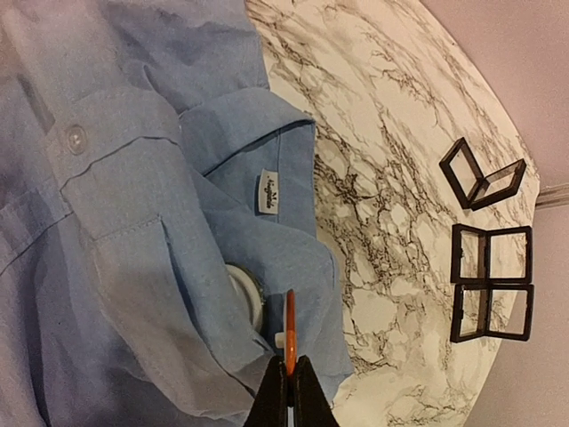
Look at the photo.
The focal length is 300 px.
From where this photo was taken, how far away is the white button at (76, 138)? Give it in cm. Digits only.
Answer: 10.9
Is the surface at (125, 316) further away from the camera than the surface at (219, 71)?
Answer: No.
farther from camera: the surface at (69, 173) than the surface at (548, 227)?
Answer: No.
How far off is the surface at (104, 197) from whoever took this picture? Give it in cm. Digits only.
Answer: 11.0
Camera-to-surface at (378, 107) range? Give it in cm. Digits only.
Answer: 29.9
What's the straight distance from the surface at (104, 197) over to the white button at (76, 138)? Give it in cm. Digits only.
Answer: 3.2
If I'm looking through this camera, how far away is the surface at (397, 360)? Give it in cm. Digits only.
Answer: 26.5
